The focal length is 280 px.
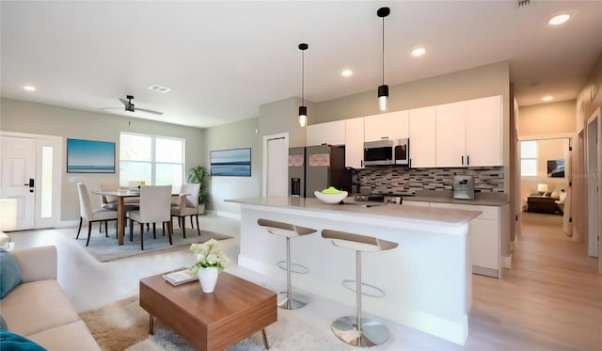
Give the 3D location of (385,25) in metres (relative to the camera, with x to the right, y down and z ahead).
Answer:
(0.83, -1.48, 2.73)

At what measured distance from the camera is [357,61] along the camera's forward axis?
360cm

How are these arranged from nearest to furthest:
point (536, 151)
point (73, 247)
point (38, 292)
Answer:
point (38, 292) → point (73, 247) → point (536, 151)

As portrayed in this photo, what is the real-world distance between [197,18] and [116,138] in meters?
5.48

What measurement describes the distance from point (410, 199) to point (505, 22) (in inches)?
85.7

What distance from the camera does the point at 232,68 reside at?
3854mm

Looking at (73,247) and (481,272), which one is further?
(73,247)

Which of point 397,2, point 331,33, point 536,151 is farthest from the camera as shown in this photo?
point 536,151

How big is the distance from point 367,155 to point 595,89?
304cm

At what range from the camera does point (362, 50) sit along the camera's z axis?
328cm

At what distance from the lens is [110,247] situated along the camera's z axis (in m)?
4.32

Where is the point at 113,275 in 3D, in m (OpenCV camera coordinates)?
(-2.16, 1.15, 3.18)

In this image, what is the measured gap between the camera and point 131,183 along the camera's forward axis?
599 centimetres

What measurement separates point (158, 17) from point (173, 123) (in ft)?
18.5

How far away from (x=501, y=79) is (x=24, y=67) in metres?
6.40

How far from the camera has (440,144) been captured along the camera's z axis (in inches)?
148

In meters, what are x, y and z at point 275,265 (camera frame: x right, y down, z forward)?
(-0.30, 1.04, 3.19)

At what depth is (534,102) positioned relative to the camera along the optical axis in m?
5.50

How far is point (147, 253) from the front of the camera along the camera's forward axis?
407 centimetres

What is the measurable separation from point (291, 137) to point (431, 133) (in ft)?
7.91

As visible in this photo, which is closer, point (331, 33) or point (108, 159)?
point (331, 33)

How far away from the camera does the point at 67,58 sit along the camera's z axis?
11.6 ft

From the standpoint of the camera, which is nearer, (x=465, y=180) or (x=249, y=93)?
(x=465, y=180)
